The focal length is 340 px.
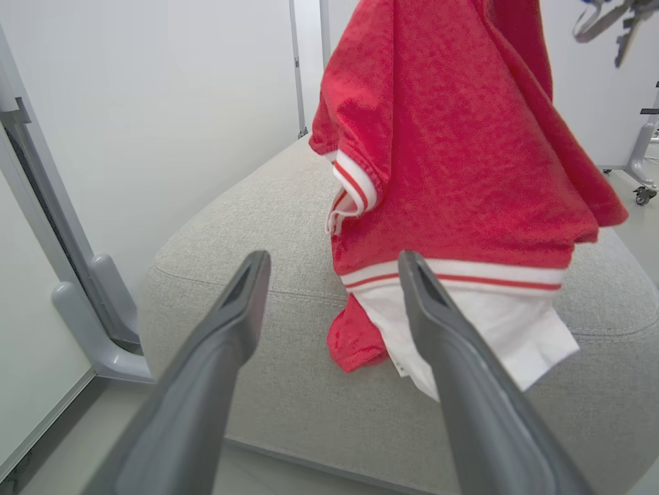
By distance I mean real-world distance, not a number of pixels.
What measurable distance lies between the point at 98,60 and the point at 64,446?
632 mm

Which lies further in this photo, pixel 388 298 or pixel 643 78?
pixel 643 78

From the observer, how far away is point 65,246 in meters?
0.53

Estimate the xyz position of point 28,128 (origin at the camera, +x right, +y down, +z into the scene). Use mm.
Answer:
(-415, -164, 456)

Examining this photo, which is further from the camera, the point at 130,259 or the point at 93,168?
the point at 130,259

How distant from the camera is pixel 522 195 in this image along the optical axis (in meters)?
0.18

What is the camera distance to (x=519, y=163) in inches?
6.76

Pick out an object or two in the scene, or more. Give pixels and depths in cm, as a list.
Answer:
- seat (261, 227): 38.2 cm
- wheeled stand (642, 192): 115.5 cm
- hanging garment (454, 137): 18.0 cm

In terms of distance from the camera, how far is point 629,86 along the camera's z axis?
104.1cm

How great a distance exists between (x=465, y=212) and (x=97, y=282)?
0.62m

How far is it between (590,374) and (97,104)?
73.5 cm

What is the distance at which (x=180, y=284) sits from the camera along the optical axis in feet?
1.17

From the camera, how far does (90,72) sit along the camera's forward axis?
53.1 centimetres

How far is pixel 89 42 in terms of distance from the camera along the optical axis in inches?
20.51

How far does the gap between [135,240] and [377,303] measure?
589 millimetres

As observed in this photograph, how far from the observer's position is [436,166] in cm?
18.8

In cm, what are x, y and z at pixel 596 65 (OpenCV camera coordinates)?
(88.3, -60.2, 103.0)

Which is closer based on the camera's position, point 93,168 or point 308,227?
point 308,227
